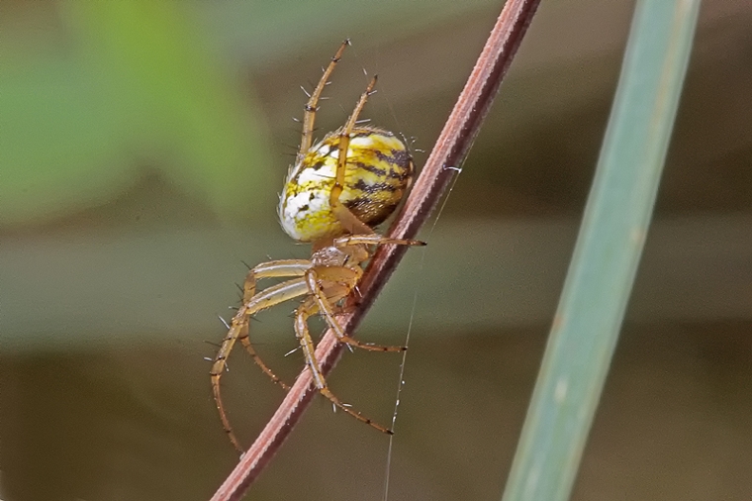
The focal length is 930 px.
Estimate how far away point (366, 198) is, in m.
0.024
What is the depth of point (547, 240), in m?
0.034
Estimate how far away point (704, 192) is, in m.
0.034
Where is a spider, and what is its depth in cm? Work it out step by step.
Location: (332, 230)
Edges: (240, 450), (374, 78)
Span in pixels = sqrt((374 - 240)^2 + (450 - 78)^2) = 395 px
Real span: about 1.0 cm
Distance from the camera = focal length * real span / span in pixels = 930 * 1.0 / 395 = 2.4 cm
